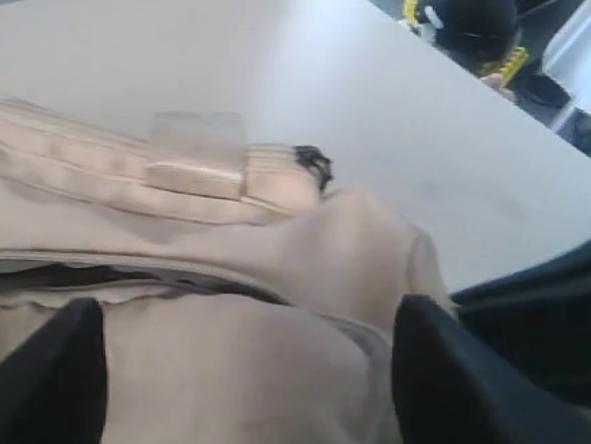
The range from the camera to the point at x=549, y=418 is 8.4 cm.
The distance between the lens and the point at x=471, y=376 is 9.2 cm.
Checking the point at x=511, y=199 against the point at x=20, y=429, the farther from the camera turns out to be the point at x=511, y=199.
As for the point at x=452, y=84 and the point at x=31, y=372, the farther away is the point at x=452, y=84.
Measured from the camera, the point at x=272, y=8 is 68.7 cm away.
